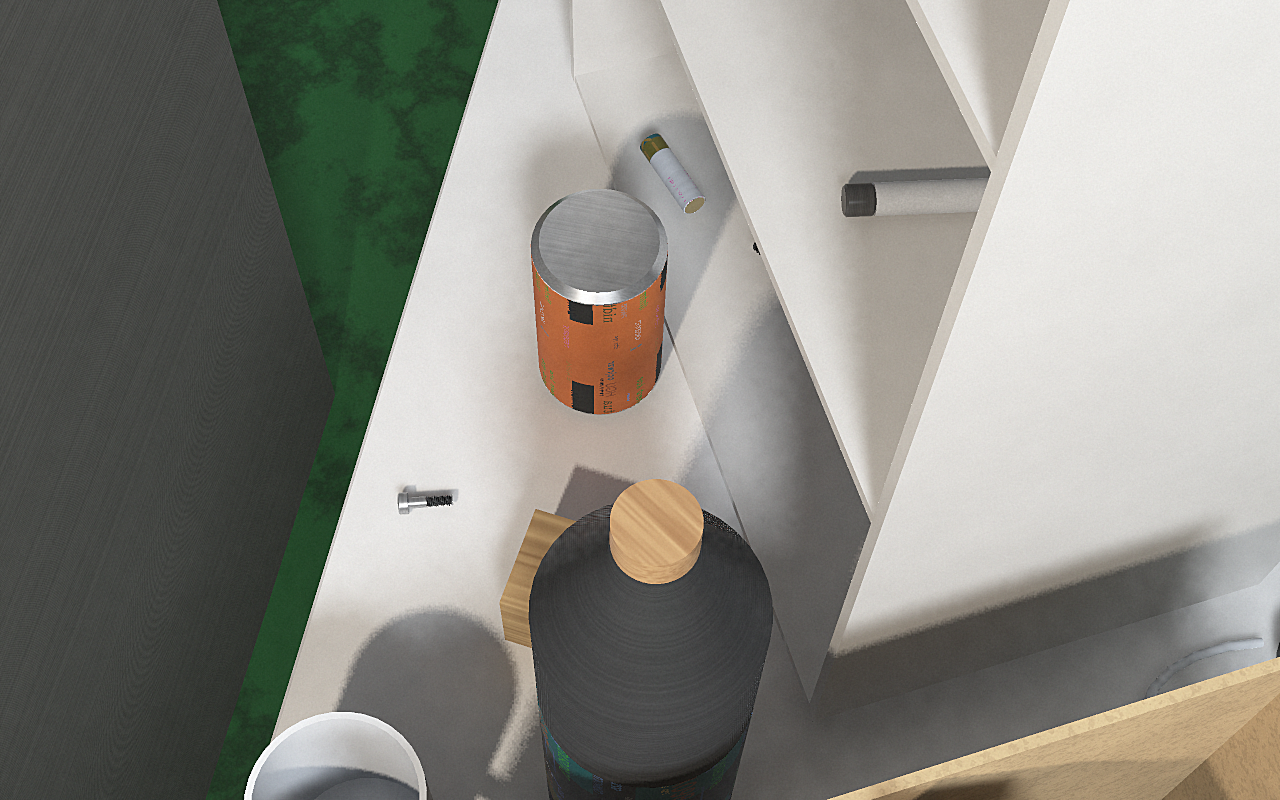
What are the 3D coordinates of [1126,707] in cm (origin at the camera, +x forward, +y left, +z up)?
(61.4, -17.5, -11.0)

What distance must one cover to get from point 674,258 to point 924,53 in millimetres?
249

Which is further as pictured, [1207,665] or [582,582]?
[1207,665]

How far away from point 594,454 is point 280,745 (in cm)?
24.6

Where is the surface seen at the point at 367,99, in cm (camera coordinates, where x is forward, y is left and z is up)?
(213.1, 33.9, 37.4)

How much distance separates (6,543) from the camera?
3.766 ft

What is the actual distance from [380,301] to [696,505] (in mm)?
1490

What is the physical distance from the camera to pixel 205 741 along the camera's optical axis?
1685 millimetres

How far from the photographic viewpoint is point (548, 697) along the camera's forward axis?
629mm

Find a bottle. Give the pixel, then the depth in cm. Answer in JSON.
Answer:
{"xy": [648, 649], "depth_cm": 57.4}

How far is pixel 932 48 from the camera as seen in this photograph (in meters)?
0.46

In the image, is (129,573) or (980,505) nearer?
(980,505)

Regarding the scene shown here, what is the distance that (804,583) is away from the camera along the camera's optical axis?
863mm

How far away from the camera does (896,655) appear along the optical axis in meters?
0.78

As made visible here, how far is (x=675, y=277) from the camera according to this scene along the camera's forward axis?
3.102ft

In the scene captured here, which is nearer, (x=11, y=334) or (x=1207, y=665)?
(x=1207, y=665)

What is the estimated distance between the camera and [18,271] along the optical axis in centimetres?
109.1

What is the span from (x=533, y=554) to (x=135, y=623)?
2.357 ft

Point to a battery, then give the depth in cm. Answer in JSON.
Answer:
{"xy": [672, 173], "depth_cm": 96.1}
